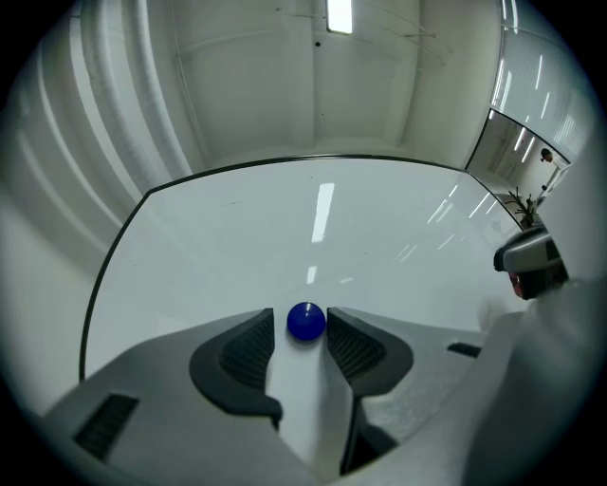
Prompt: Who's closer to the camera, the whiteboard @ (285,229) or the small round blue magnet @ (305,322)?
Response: the small round blue magnet

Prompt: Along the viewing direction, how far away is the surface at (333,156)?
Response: 32.2 cm

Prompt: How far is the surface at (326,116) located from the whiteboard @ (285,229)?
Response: 205.7 cm

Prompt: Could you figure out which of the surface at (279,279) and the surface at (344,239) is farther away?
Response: the surface at (344,239)

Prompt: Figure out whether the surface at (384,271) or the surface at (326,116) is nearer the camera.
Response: the surface at (384,271)

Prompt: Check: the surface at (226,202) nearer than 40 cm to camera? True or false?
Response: true

